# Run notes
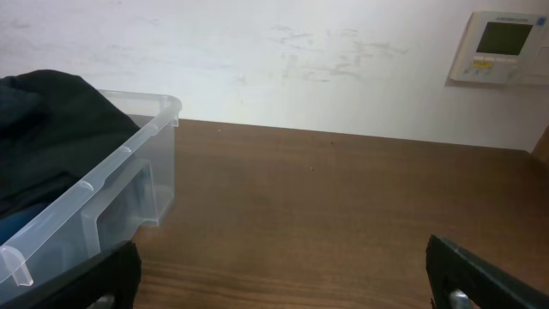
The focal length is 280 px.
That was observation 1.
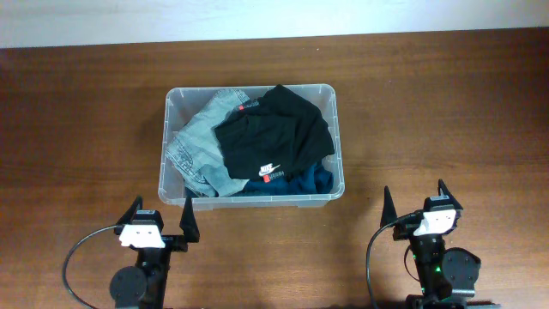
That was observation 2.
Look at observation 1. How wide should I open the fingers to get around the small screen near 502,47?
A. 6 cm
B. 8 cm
A. 6 cm

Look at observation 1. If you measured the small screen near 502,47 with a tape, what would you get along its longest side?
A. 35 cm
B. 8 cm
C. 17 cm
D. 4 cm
B. 8 cm

